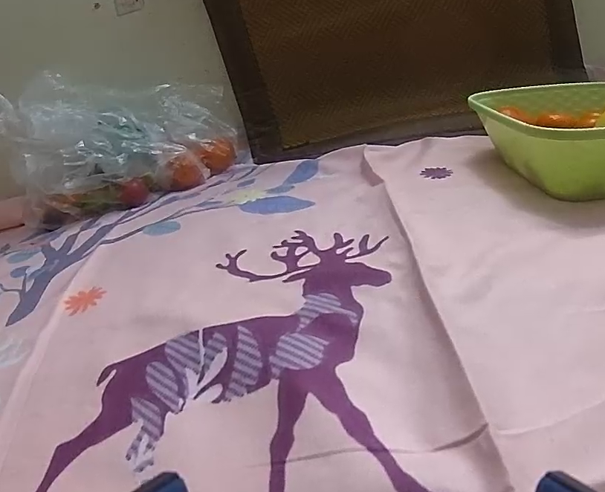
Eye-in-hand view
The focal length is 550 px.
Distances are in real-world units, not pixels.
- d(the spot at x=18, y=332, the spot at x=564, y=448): 0.336 m
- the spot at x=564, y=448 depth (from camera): 0.169 m
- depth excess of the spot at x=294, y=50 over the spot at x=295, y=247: 0.221 m
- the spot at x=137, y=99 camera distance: 0.583 m
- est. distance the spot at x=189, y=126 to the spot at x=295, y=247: 0.291 m
